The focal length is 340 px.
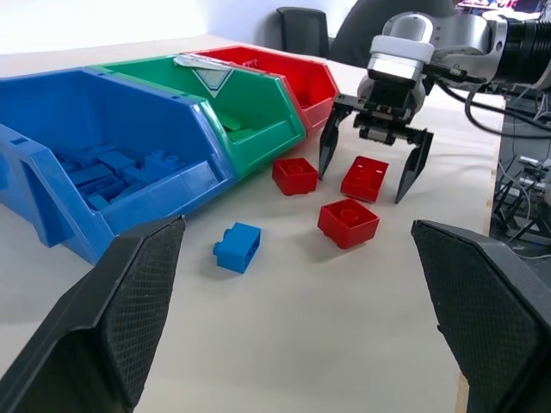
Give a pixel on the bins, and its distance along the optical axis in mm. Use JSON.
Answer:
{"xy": [173, 111], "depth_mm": 259}

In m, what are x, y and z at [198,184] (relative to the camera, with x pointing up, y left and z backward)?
(0.015, 0.053, -0.235)

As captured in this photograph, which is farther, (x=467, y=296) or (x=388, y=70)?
(x=388, y=70)

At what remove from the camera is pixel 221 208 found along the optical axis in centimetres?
27.8

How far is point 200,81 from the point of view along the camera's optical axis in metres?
0.39

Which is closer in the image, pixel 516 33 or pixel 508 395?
pixel 508 395

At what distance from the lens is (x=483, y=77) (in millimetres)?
308

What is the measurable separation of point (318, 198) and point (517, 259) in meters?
0.24

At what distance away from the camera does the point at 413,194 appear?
0.33 m

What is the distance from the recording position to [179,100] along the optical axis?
256 millimetres

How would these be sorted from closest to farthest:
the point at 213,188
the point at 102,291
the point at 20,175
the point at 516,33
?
1. the point at 102,291
2. the point at 20,175
3. the point at 213,188
4. the point at 516,33

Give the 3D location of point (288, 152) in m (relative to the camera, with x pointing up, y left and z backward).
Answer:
(0.058, -0.015, -0.362)

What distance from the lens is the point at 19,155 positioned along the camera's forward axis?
17.0 centimetres

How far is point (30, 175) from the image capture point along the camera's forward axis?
6.97 inches

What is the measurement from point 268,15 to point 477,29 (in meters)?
0.95

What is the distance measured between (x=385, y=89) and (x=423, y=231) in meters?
0.23

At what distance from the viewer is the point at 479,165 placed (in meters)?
0.40

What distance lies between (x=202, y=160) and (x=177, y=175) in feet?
0.09
